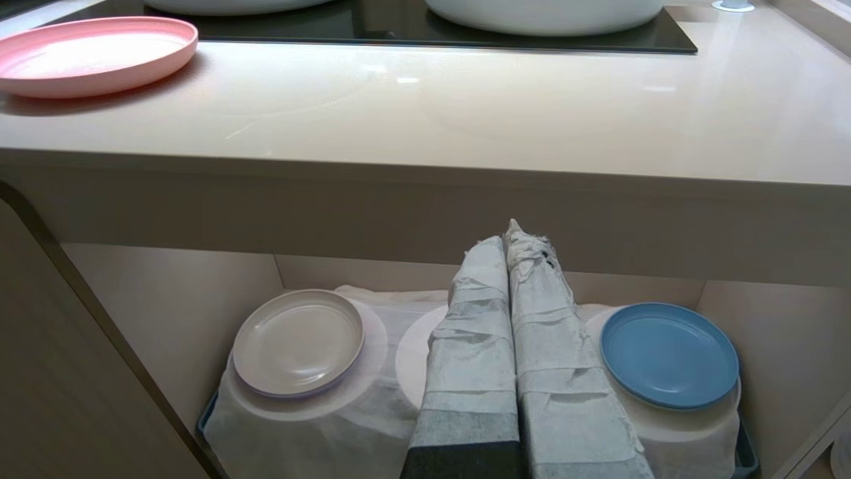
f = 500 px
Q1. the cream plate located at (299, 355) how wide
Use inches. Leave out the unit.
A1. 7.5

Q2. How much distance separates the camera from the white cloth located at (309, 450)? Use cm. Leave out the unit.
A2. 67.5

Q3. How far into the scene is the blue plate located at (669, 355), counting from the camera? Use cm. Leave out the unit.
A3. 73.8

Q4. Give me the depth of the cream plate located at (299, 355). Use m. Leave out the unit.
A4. 0.738

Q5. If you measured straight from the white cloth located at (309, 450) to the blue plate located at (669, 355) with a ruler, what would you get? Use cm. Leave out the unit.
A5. 53.4

